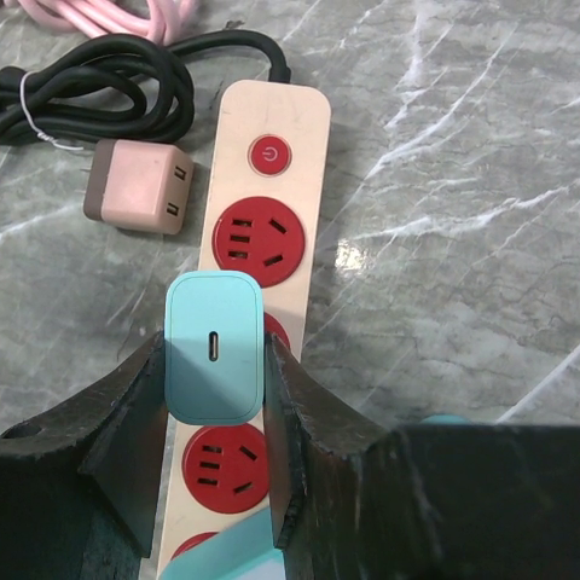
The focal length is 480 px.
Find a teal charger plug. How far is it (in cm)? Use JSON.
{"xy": [214, 313], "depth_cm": 13.2}
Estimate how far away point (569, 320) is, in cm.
17.9
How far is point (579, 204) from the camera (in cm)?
18.1
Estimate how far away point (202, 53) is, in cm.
24.8
